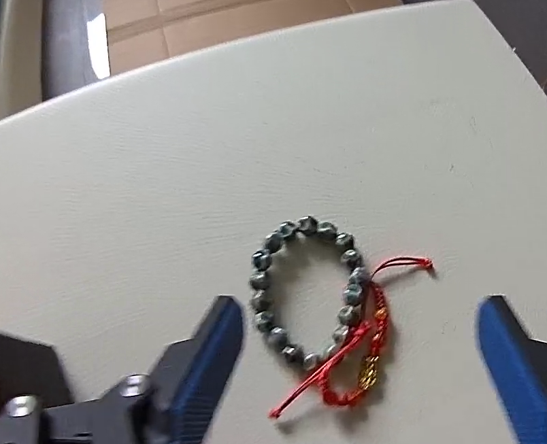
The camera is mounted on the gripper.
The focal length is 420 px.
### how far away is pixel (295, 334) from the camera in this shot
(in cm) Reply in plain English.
From where the picture was taken, pixel (295, 334) is about 18.5 centimetres away.

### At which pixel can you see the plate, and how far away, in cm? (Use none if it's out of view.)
none

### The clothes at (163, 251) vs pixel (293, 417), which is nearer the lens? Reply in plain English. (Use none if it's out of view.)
none

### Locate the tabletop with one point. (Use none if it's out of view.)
(137, 195)

